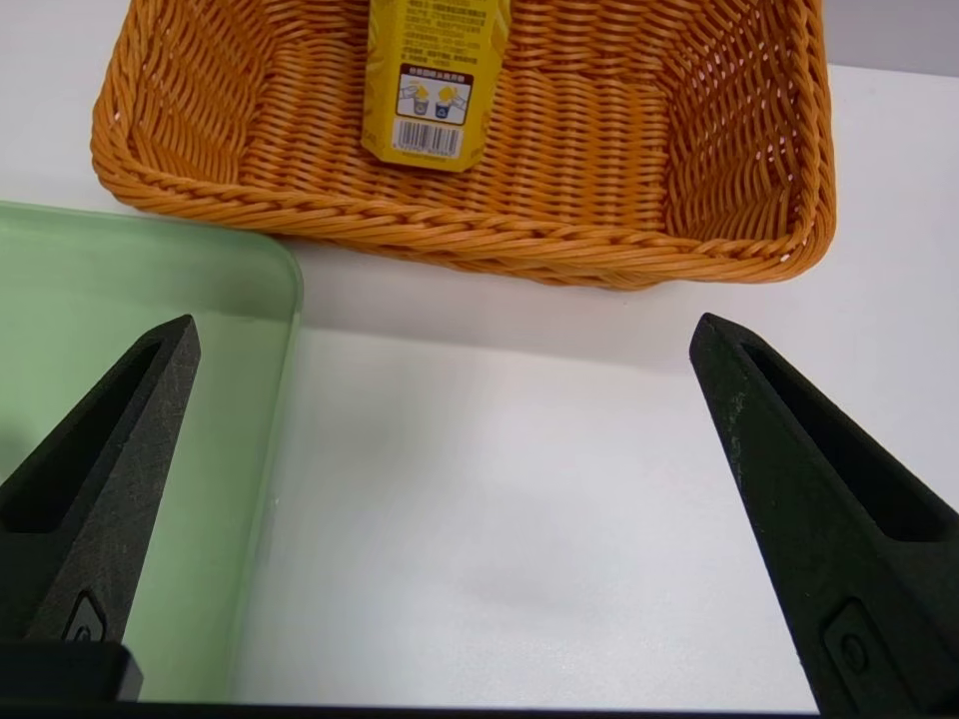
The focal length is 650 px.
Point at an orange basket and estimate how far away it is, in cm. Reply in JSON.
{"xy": [649, 178], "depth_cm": 34.1}
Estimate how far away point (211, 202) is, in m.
0.252
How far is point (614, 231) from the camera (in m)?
0.245
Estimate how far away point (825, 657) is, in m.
0.078
